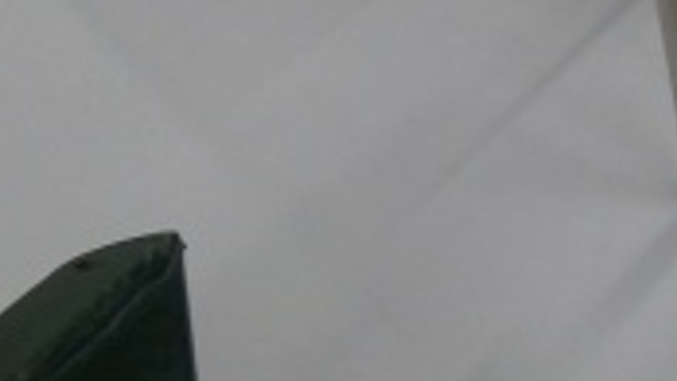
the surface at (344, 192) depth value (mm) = 186
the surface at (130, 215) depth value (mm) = 197
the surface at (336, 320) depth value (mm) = 163
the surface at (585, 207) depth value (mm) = 166
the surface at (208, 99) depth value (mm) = 220
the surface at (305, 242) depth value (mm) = 179
